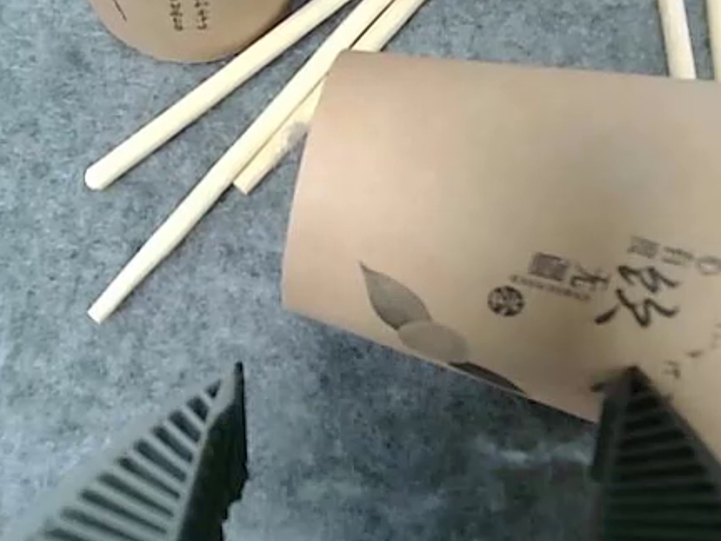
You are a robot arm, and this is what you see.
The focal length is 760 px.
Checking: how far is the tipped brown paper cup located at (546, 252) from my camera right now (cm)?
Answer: About 11 cm from the camera.
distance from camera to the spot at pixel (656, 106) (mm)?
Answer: It's roughly 108 mm from the lens.
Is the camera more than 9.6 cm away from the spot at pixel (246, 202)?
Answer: yes
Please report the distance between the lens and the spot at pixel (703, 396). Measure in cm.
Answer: Maybe 10 cm.
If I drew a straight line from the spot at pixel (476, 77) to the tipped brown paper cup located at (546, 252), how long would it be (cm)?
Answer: ~3 cm
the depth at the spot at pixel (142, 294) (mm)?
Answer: Maybe 159 mm.
